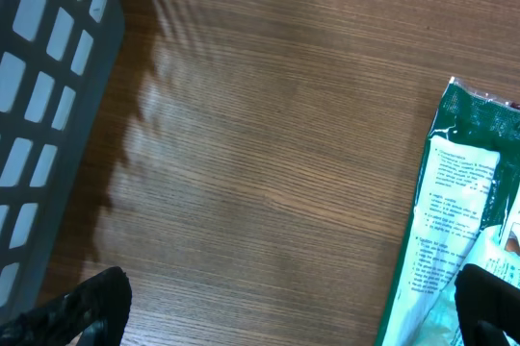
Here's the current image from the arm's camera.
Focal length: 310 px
Prompt: hmm, the green glove package at (507, 182)... left of my hand or right?
Response: right

Prompt: Would the gripper still be short of the grey plastic basket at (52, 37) after advancing 60 millimetres in the direction it points?
Response: Yes.

Prompt: Is the target, the grey plastic basket, left or right of where the fingers are?
Response: left

